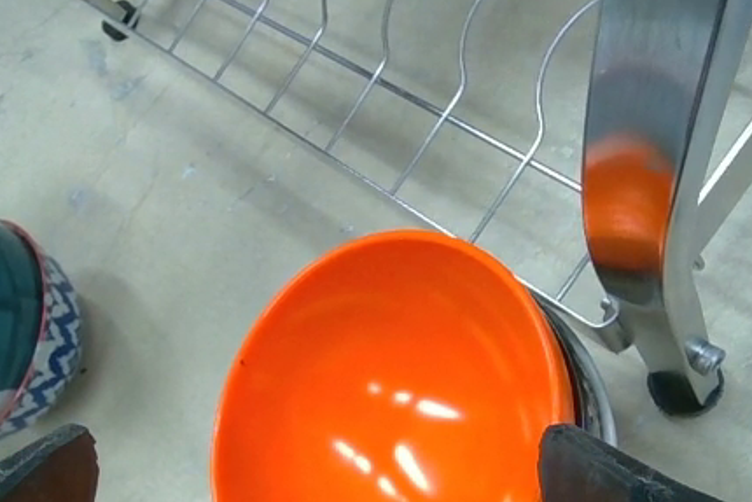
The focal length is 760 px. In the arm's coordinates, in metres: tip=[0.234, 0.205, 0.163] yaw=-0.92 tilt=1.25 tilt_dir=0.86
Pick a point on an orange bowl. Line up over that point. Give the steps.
Orange bowl: pixel (396, 390)
Going straight down, the gripper lands at: (461, 484)
Error right in the image ~ -0.022 m
Error up in the image ~ 0.031 m
Image right, in the arm's axes = (cos(yaw), sin(yaw)) = (cos(-0.92), sin(-0.92)) = (0.606, -0.796)
Image up, in the arm's axes = (-sin(yaw), cos(yaw)) = (0.796, 0.606)
Move = error right * image right + error up * image up = -0.022 * (0.606, -0.796) + 0.031 * (0.796, 0.606) = (0.011, 0.036) m
New position = tip + move = (0.234, 0.205) + (0.011, 0.036) = (0.245, 0.241) m
Length of the move = sqrt(0.011**2 + 0.036**2) = 0.038 m
Lined up already (within 0.02 m)? 0.038 >= 0.02, so no
